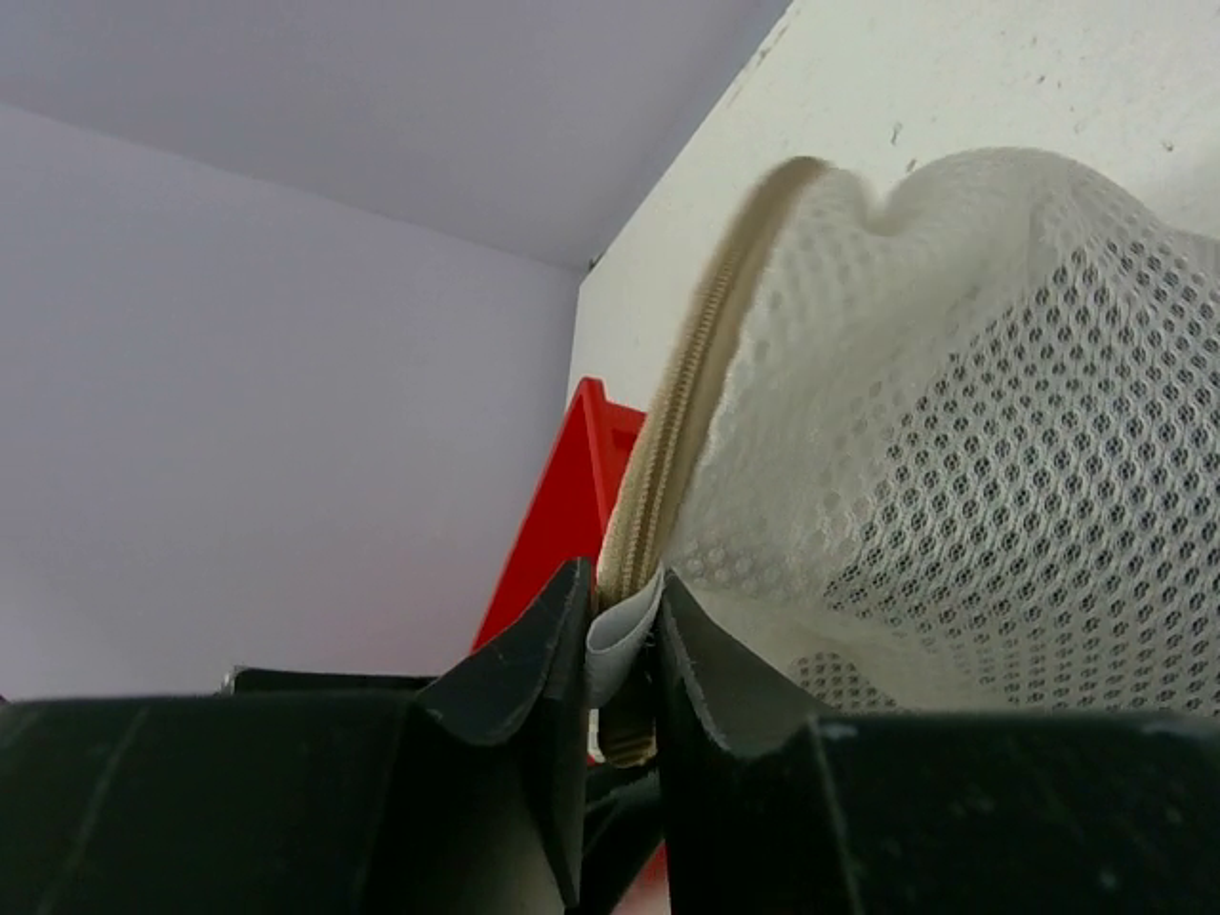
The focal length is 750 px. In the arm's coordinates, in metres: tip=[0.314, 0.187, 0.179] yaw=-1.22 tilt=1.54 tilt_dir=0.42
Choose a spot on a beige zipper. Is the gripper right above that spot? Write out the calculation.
Beige zipper: pixel (668, 448)
Spot straight below the gripper: (1185, 661)
Error right in the picture ≈ 0.030 m, after correcting for the viewing angle (in raw pixels, the point is left of the landing spot)
Error up in the picture ≈ 0.006 m
Picture right, in the arm's axes = (cos(yaw), sin(yaw)) = (cos(-1.22), sin(-1.22)) = (0.344, -0.939)
Picture up, in the arm's axes = (-sin(yaw), cos(yaw)) = (0.939, 0.344)
Move = error right * picture right + error up * picture up = 0.030 * (0.344, -0.939) + 0.006 * (0.939, 0.344) = (0.016, -0.026) m
Target = tip + move = (0.314, 0.187) + (0.016, -0.026) = (0.330, 0.161) m
Distance to move = sqrt(0.016^2 + (-0.026)^2) = 0.031 m
Lined up (within 0.02 m)? 0.031 >= 0.02, so no
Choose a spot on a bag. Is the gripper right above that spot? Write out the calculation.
Bag: pixel (925, 466)
Spot straight below the gripper: (1185, 661)
Error right in the picture ≈ 0.034 m, after correcting for the viewing angle (in raw pixels, the point is left of the landing spot)
Error up in the picture ≈ 0.013 m
Picture right, in the arm's axes = (cos(yaw), sin(yaw)) = (cos(-1.22), sin(-1.22)) = (0.344, -0.939)
Picture up, in the arm's axes = (-sin(yaw), cos(yaw)) = (0.939, 0.344)
Move = error right * picture right + error up * picture up = 0.034 * (0.344, -0.939) + 0.013 * (0.939, 0.344) = (0.024, -0.027) m
Target = tip + move = (0.314, 0.187) + (0.024, -0.027) = (0.338, 0.160) m
Distance to move = sqrt(0.024^2 + (-0.027)^2) = 0.036 m
Lined up (within 0.02 m)? 0.036 >= 0.02, so no
